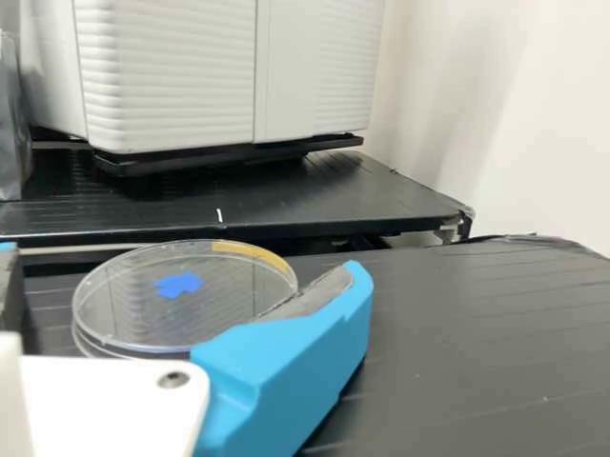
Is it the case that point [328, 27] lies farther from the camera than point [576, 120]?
yes
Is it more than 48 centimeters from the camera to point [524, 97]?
no
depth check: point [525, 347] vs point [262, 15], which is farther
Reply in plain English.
Point [262, 15] is the more distant one.
